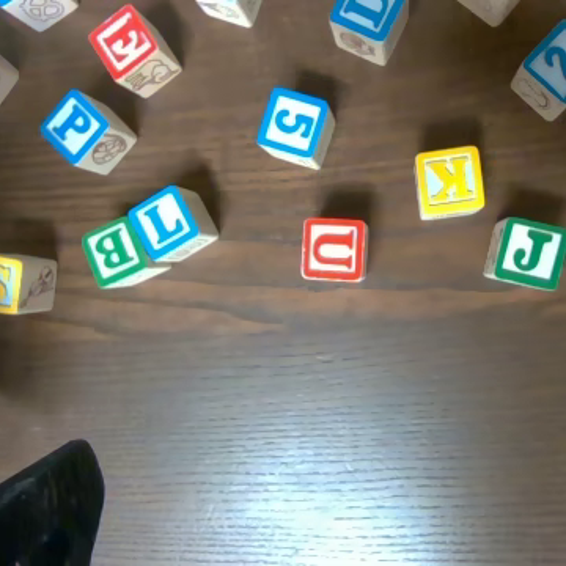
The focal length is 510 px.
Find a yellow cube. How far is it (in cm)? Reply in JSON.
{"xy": [448, 167], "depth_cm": 24.4}
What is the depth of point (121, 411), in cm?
30.1
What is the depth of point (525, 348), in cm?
27.1
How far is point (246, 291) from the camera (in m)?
0.290
